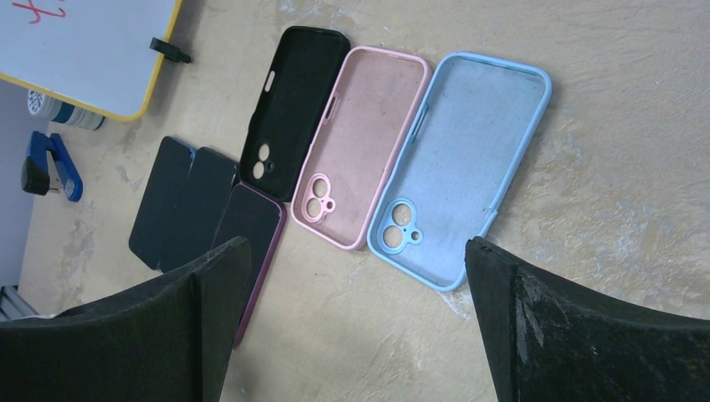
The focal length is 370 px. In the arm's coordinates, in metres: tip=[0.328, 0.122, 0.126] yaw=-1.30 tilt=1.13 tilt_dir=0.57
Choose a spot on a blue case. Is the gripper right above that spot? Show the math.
Blue case: pixel (486, 98)
Spot straight below the gripper: (448, 250)
Error right in the image ≈ 0.031 m
Error up in the image ≈ 0.097 m
Image right, in the arm's axes = (cos(yaw), sin(yaw)) = (cos(-1.30), sin(-1.30)) = (0.267, -0.964)
Image up, in the arm's axes = (-sin(yaw), cos(yaw)) = (0.964, 0.267)
Move = error right · image right + error up · image up = 0.031 · (0.267, -0.964) + 0.097 · (0.964, 0.267) = (0.102, -0.004) m
New position = tip + move = (0.328, 0.122) + (0.102, -0.004) = (0.430, 0.118) m
Length of the move = √(0.102² + (-0.004)²) = 0.102 m
Lined up (within 0.02 m)? 0.102 ≥ 0.02, so no
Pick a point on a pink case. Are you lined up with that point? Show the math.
Pink case: pixel (383, 79)
Spot straight below the gripper: (448, 250)
Error right in the image ≈ -0.045 m
Error up in the image ≈ 0.131 m
Image right, in the arm's axes = (cos(yaw), sin(yaw)) = (cos(-1.30), sin(-1.30)) = (0.267, -0.964)
Image up, in the arm's axes = (-sin(yaw), cos(yaw)) = (0.964, 0.267)
Move = error right · image right + error up · image up = -0.045 · (0.267, -0.964) + 0.131 · (0.964, 0.267) = (0.114, 0.078) m
New position = tip + move = (0.328, 0.122) + (0.114, 0.078) = (0.442, 0.200) m
Length of the move = √(0.114² + 0.078²) = 0.138 m
Lined up (within 0.02 m)? 0.138 ≥ 0.02, so no
